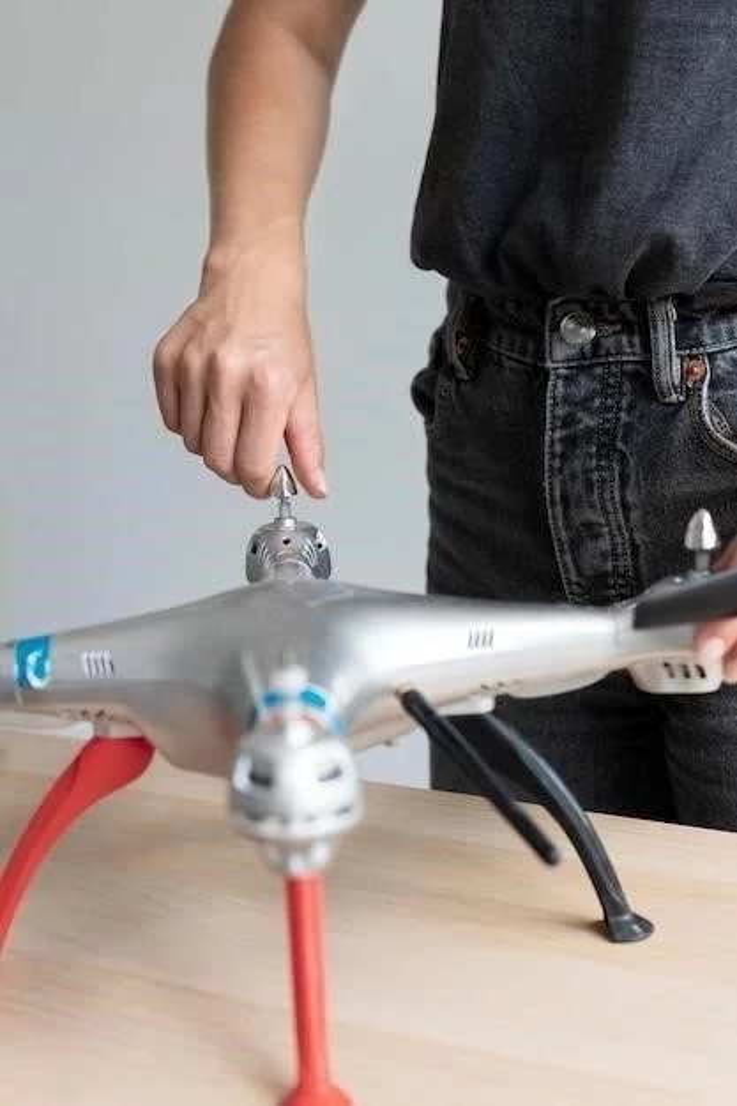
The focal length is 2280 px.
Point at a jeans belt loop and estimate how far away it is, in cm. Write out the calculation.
Position in the image: (665, 352)
Edge pixels: (658, 299), (670, 401)
Size in the image = √((670 − 658)² + (401 − 299)²) = 103 px
Physical size ≈ 5.6 cm
Distance = focal length × physical size / size in the image = 2280 × 5.6 / 103 = 124.0 cm
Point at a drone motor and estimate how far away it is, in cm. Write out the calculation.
Position in the image: (287, 539)
Edge pixels: (280, 465), (290, 573)
Size in the image = √((290 − 280)² + (573 − 465)²) = 108 px
Physical size ≈ 5.5 cm
Distance = focal length × physical size / size in the image = 2280 × 5.5 / 108 = 116.1 cm
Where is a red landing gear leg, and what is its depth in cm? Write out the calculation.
Position in the image: (310, 995)
Edge pixels: (303, 878), (317, 1105)
Size in the image = √((317 − 303)² + (1105 − 878)²) = 227 px
Physical size ≈ 9.9 cm
Distance = focal length × physical size / size in the image = 2280 × 9.9 / 227 = 99.4 cm
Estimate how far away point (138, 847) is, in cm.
123.9
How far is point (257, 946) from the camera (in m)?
1.14
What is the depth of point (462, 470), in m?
1.37
